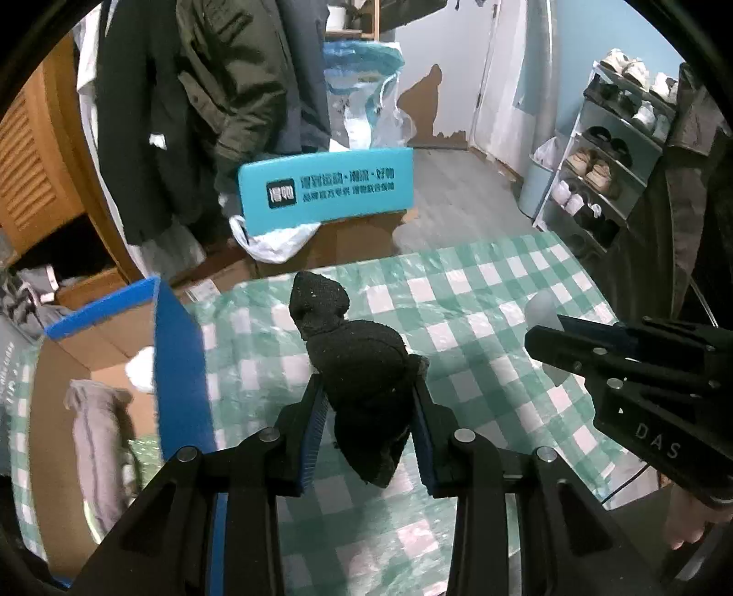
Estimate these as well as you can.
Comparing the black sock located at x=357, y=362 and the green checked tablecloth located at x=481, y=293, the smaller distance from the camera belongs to the black sock.
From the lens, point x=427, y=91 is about one hundred twenty-three centimetres away.
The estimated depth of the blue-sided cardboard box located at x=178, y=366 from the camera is twenty-one centimetres.
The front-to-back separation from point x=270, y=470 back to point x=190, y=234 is sixty-three centimetres.
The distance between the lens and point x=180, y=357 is twenty-two centimetres.
